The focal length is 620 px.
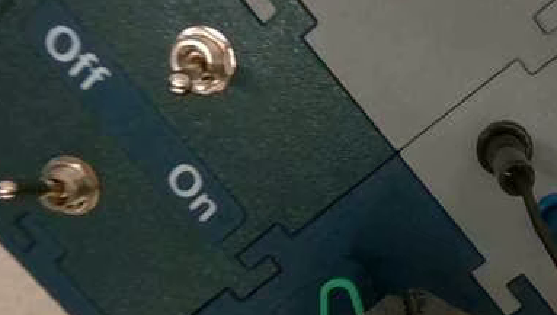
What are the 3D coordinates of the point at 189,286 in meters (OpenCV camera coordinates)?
(-0.024, 0.037, 0.178)

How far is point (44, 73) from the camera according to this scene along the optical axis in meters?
0.175

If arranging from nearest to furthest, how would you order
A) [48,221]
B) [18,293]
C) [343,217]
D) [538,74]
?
[538,74] → [343,217] → [48,221] → [18,293]

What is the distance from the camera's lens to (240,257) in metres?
0.172

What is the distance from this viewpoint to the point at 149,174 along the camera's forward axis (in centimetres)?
17.4

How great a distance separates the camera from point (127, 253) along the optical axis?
181 millimetres

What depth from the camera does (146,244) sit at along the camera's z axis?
7.05 inches

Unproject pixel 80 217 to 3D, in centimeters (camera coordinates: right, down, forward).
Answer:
(-5.5, 1.7, 18.3)

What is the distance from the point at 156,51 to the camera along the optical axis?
0.166 metres

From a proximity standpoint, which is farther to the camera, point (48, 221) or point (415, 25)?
point (48, 221)

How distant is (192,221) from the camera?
0.569ft

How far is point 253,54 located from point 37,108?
2.47 inches

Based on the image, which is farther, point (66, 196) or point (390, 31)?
point (66, 196)

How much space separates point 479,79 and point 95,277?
121mm

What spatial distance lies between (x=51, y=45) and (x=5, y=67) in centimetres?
1.5

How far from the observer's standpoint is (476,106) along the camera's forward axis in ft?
0.481

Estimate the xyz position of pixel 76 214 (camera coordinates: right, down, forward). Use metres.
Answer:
(-0.055, 0.016, 0.181)

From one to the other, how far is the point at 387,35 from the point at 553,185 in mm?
55

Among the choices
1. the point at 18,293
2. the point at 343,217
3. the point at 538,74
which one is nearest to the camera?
the point at 538,74

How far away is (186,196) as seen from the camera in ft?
0.565

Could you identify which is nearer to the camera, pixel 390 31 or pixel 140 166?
pixel 390 31

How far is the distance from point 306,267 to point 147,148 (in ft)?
0.174

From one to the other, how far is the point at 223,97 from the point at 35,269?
8.0 cm
